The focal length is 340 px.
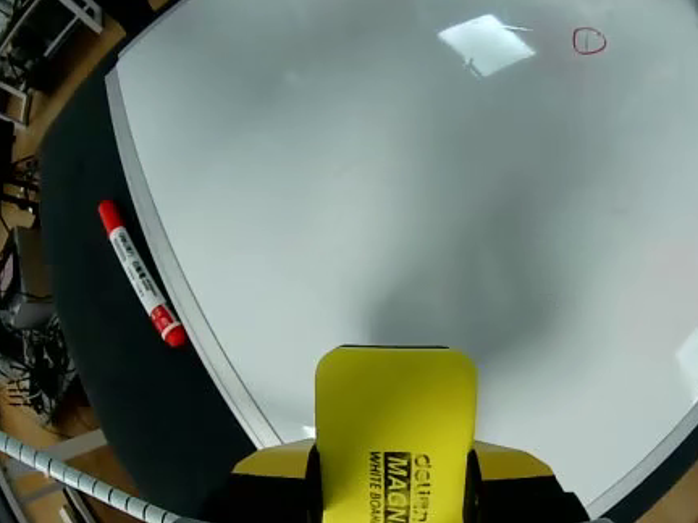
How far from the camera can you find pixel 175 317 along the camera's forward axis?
0.200m

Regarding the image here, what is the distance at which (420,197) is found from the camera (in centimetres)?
17.9

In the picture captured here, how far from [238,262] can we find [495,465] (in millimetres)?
169

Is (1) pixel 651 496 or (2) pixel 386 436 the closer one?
(2) pixel 386 436

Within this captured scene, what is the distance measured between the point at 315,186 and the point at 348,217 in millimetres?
27

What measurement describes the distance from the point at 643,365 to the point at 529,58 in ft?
0.699

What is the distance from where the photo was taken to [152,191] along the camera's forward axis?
8.61 inches

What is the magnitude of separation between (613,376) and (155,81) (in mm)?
413

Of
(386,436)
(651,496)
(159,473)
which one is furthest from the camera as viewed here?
(159,473)

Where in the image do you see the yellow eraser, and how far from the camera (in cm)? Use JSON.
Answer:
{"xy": [396, 454], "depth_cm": 8.3}

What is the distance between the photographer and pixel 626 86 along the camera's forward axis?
0.530 feet

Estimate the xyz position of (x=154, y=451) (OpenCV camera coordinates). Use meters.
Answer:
(-0.153, 0.135, 0.197)

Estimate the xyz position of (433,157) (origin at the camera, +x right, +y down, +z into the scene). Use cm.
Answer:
(4.6, -5.9, 18.0)

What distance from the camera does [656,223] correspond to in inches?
5.80

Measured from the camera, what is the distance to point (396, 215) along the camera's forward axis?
7.08 inches

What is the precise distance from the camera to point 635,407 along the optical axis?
0.445 ft

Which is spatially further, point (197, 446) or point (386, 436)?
point (197, 446)

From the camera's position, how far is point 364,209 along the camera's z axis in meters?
0.184
